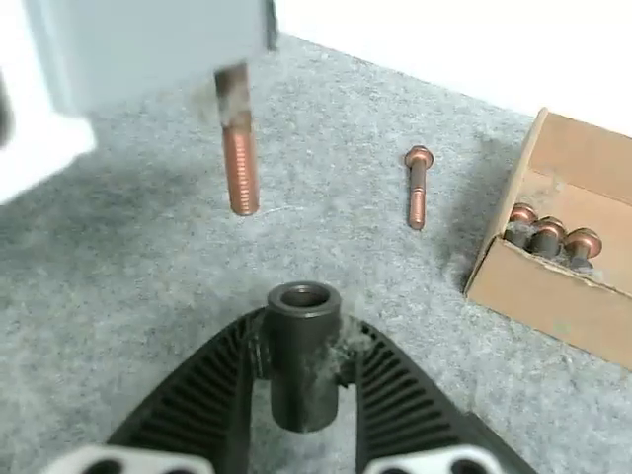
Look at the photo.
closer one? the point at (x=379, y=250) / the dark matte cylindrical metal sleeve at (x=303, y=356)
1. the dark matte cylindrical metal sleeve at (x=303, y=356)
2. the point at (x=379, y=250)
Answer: 1
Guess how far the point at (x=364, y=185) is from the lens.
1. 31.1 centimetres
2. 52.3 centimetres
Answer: 1
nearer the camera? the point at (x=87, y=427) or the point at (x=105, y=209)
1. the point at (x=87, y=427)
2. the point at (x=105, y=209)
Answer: 1
